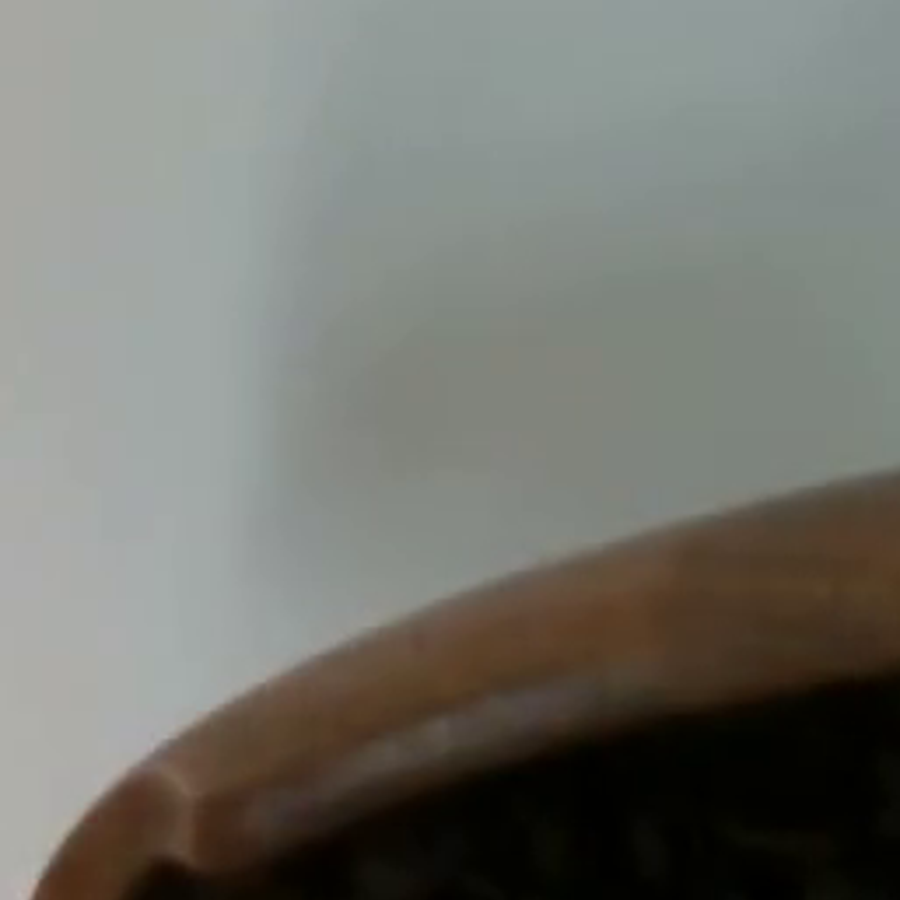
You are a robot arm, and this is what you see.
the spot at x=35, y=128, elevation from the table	0 mm.
